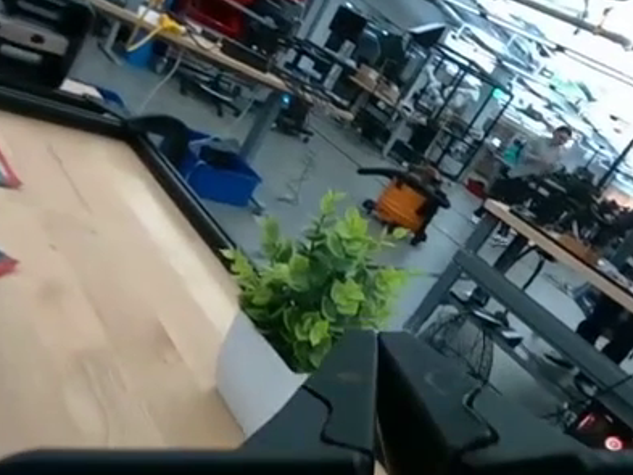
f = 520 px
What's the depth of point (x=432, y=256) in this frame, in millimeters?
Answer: about 3629 millimeters
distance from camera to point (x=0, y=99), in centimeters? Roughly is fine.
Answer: about 56 centimeters
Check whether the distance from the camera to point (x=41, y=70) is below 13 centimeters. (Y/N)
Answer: N
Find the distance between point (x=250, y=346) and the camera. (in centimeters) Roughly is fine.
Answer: about 33 centimeters
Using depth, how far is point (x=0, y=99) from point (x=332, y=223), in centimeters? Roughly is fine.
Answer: about 46 centimeters
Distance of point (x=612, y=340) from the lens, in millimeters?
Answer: about 2293 millimeters
